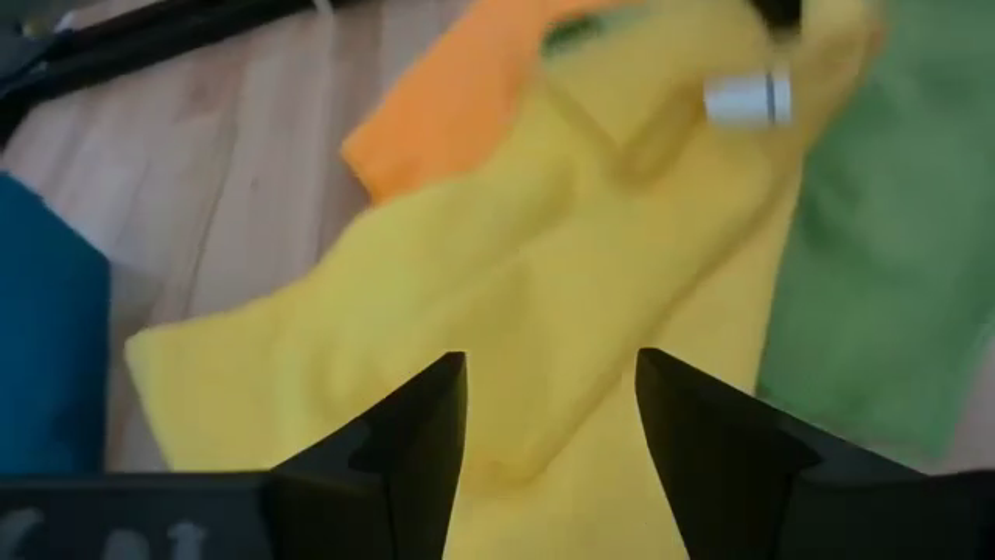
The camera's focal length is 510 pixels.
which one closer to gripper, the yellow towel at <571, 257> or the green towel at <886, 285>?
=> the yellow towel
